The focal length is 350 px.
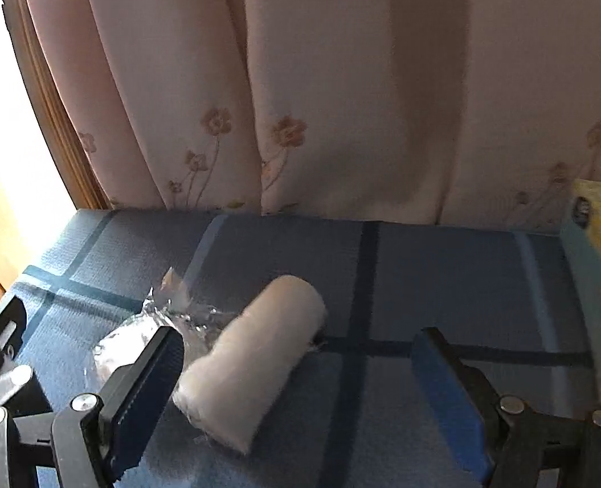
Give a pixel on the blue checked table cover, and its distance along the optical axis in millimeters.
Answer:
(407, 278), 189 millimeters

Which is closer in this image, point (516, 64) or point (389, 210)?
point (516, 64)

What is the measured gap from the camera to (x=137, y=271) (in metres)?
0.21

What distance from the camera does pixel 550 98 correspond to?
0.14 meters

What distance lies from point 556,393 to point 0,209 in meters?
1.28

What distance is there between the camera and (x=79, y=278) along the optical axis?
0.706ft

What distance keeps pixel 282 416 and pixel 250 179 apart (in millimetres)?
151

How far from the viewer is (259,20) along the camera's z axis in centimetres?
13.5

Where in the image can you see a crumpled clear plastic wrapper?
(144,335)

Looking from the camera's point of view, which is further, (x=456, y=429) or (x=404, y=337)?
(x=404, y=337)

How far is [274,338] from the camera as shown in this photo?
0.466 feet

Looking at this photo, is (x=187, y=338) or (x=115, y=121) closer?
(x=187, y=338)

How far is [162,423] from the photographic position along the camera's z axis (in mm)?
139

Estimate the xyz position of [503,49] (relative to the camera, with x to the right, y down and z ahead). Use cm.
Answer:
(10.2, -9.6, 13.3)

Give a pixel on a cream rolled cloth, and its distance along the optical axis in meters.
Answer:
(253, 366), 0.133 meters

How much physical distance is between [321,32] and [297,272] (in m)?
0.13

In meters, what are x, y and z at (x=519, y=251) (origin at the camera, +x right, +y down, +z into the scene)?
(0.140, 0.006, 0.193)

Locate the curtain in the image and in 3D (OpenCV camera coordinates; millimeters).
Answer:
(350, 45), at (24, -94, 146)

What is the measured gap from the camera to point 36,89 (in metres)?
0.25

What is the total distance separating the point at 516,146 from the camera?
17.2cm

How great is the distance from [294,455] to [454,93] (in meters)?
0.19
